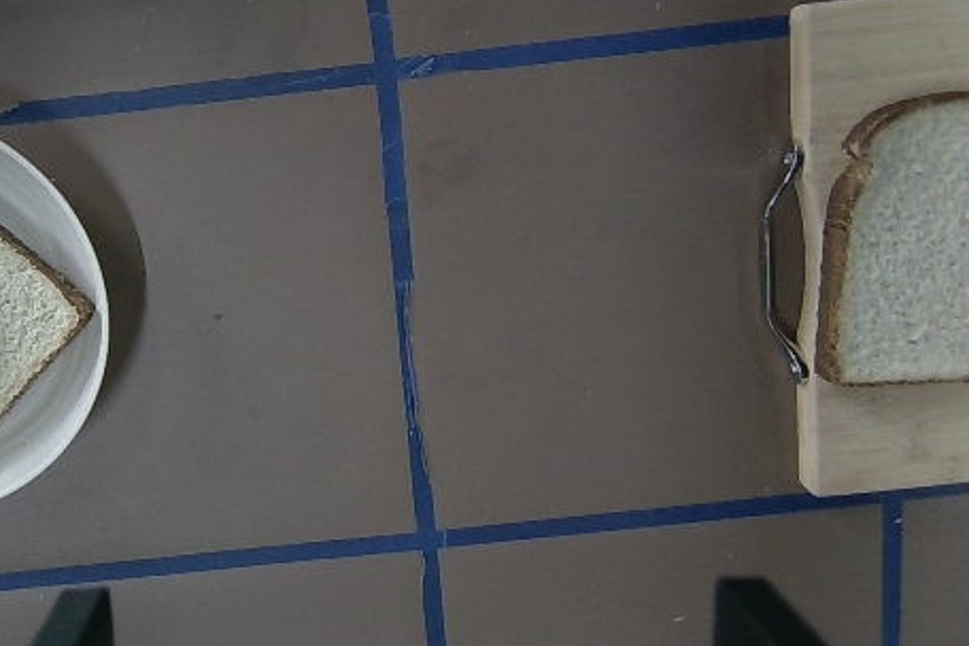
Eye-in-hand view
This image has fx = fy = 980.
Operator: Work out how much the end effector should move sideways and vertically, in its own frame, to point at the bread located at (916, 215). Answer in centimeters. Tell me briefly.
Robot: Shift 25.4 cm right and 4.7 cm up.
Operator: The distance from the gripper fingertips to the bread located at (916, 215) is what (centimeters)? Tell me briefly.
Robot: My estimate: 39.1 cm.
